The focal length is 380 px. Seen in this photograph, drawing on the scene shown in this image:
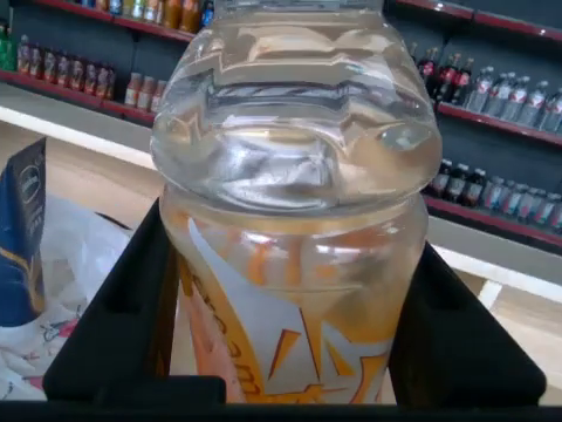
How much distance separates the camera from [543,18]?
5.334 ft

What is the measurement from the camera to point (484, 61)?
168.4cm

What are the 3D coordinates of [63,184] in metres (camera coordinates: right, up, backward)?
(-0.359, 0.044, -0.596)

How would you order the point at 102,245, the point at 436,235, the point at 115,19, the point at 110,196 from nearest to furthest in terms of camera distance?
the point at 102,245
the point at 436,235
the point at 110,196
the point at 115,19

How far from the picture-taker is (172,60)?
1.829 metres

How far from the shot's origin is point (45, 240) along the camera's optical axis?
378 mm

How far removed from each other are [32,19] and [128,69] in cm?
47.9

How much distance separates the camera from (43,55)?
1.635m

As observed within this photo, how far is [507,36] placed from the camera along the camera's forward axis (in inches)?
62.51

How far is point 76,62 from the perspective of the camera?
1.671 meters

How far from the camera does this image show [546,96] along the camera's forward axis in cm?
164.6

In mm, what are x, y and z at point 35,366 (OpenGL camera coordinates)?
(-229, -145, -333)

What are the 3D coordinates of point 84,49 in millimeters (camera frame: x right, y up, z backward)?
(-962, 791, -1773)

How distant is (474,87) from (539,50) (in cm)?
26.8

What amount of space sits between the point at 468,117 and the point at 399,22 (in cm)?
50.1

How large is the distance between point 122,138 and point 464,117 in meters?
1.566

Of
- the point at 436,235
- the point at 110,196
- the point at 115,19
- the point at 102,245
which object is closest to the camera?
the point at 102,245

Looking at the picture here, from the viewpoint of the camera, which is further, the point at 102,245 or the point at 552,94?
the point at 552,94

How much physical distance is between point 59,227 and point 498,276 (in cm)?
48.8

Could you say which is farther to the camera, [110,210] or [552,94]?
[552,94]

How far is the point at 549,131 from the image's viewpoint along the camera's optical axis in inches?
64.70

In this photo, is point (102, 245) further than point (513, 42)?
No

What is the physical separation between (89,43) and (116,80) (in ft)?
0.662
